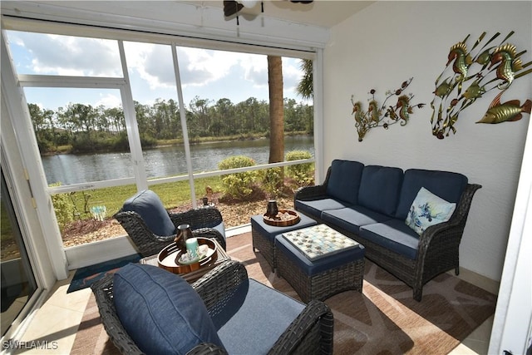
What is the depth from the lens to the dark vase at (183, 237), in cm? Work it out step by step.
Edges: (183, 224), (183, 251)
Real size parallel to the image plane ≈ 21.9 cm
Apparent size = 251 - 224 = 27 px
Focal length ≈ 230 px
Depth = focal length × real size / apparent size = 230 × 21.9 / 27 = 186.6 cm
